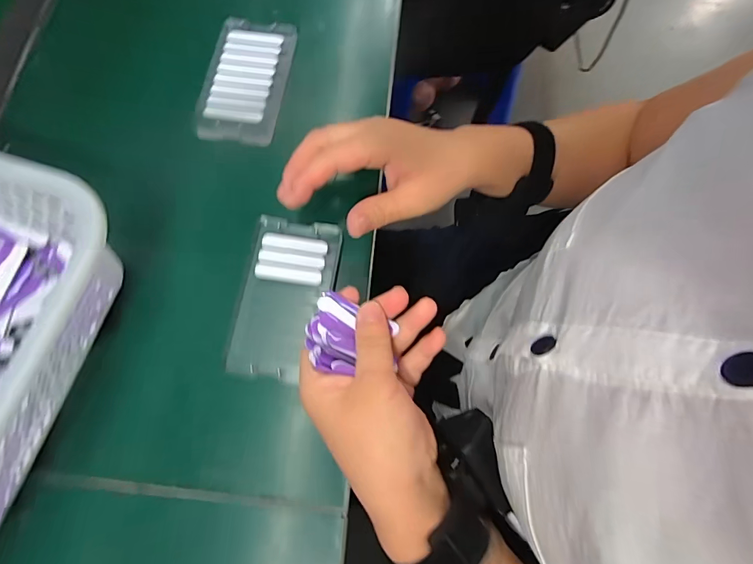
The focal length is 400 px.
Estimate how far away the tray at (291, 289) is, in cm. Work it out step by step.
Endpoints: (305, 224), (268, 377)
Real size ≈ 11.7 cm
Size in pixels = sqrt((305 - 268)^2 + (377 - 224)^2) = 157 px
Depth = focal length * real size / size in pixels = 400 * 11.7 / 157 = 29.8 cm
